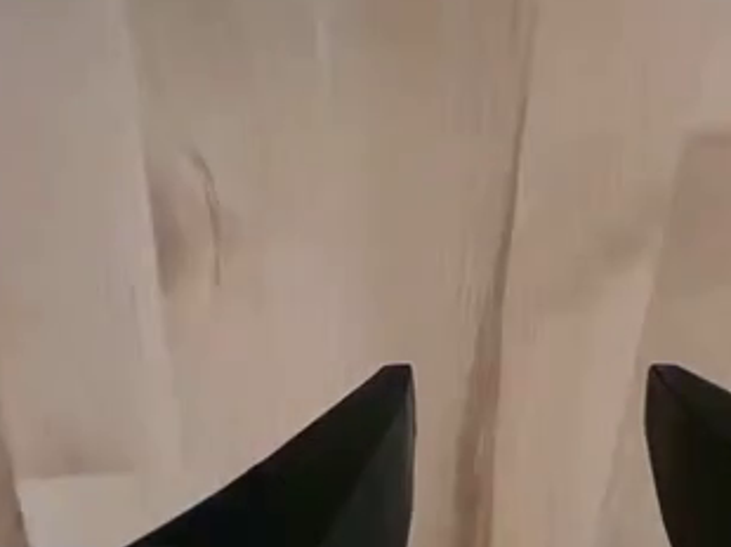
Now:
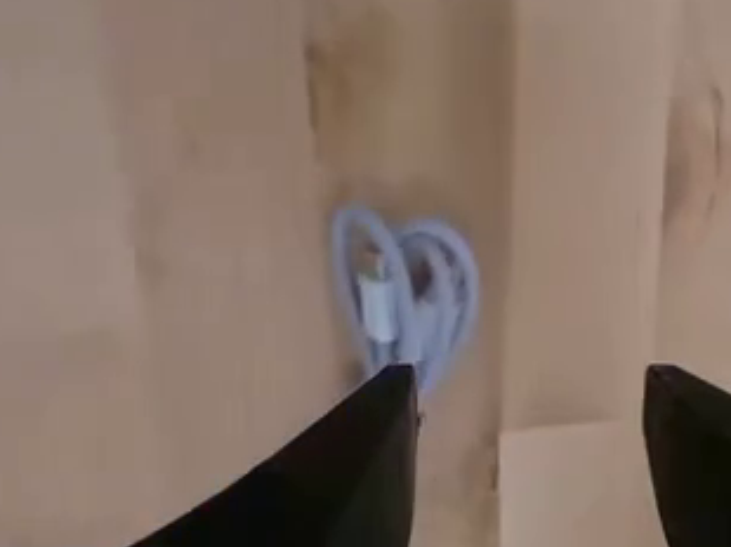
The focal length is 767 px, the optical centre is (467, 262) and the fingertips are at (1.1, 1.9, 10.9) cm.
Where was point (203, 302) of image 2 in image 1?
out of view
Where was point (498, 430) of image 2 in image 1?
[13, 479]
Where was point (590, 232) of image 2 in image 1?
[78, 293]
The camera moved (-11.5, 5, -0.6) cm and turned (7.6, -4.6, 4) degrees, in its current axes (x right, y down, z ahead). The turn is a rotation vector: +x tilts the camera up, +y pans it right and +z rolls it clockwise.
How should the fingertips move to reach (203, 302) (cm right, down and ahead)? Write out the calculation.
Same point in image 1: out of view, so can't triangulate
Estimated depth ≈ 19.3 cm
Right of the camera = (x − centre x) × depth ÷ focal length = (203 − 467) × 19.3 ÷ 767 = -6.6 cm
Down from the camera = (y − centre y) × depth ÷ focal length = (302 − 262) × 19.3 ÷ 767 = 1.0 cm
Offset = (right, down, depth) − fingertips = (-6.6, 1.0, 19.3) − (1.1, 1.9, 10.9) = (-7.7, -0.9, 8.4) cm
Between the fingers? no
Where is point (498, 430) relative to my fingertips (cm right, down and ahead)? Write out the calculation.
Same point in image 1: (13, 479)
Lens distortion: small
Without the rotation = (13, 479) rotated by (-7.6, 4.6, -4) degrees = (92, 612)
Shift in x = 92 − 498 = -406 px
Pixels from centre = 92 − 467 = -375 px
Depth = (focal length × move right − pixels from centre × move ahead) ÷ shift = (767 × (-11.5) − (-375) × (-0.6)) ÷ (-406) = (-8820.5 − 225) ÷ (-406) = -9045.5 ÷ (-406) = 22.3 cm
Right of the camera = (x − centre x) × depth ÷ focal length = (498 − 467) × 22.3 ÷ 767 = 0.9 cm
Down from the camera = (y − centre y) × depth ÷ focal length = (430 − 262) × 22.3 ÷ 767 = 4.9 cm
Offset = (right, down, depth) − fingertips = (0.9, 4.9, 22.3) − (1.1, 1.9, 10.9) = (-0.2, 3.0, 11.4) cm
Between the fingers? no
